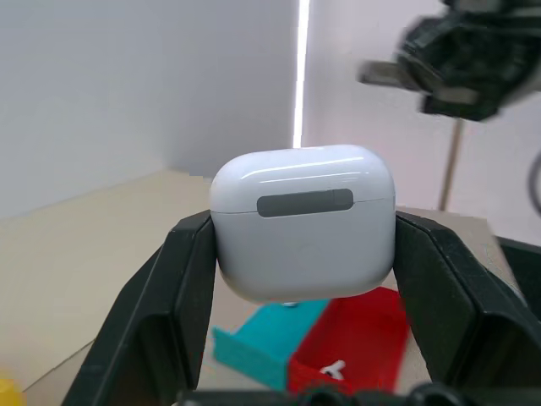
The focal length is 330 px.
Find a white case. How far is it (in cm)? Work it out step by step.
Location: (303, 217)
Opposite edges: (216, 231), (394, 216)
Apparent size = √((394 − 216)² + (231 − 216)²) = 179 px
Physical size ≈ 4.9 cm
Depth = focal length × physical size / apparent size = 330 × 4.9 / 179 = 9.0 cm
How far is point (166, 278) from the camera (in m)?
0.066
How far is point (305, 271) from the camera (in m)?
0.092
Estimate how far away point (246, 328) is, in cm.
32.6
